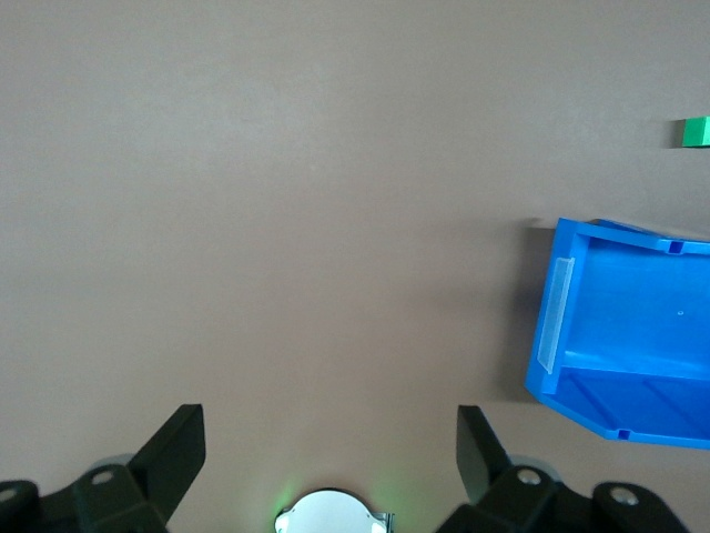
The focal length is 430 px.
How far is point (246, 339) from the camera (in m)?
0.63
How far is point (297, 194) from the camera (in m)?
0.58
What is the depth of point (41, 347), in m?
0.66
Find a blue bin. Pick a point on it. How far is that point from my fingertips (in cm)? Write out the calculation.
Where the fingertips would meet: at (331, 433), depth ≈ 16.4 cm
Blue bin: at (619, 361), depth ≈ 58.7 cm
Ahead = object depth - fingertip depth = 58.7 - 16.4 = 42.3 cm
Right of the fingertips ≈ 37.0 cm
Down from the fingertips ≈ 6.2 cm
Total distance = √(ahead² + right² + down²) = √(42.3² + 37.0² + 6.2²) = 56.5 cm
